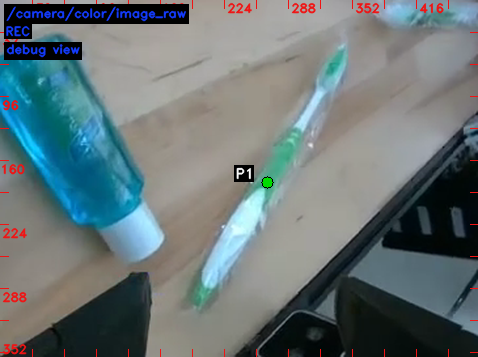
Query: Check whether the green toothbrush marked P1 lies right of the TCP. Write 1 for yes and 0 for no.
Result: 1
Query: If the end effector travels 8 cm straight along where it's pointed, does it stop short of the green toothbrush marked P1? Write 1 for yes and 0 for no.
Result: 1
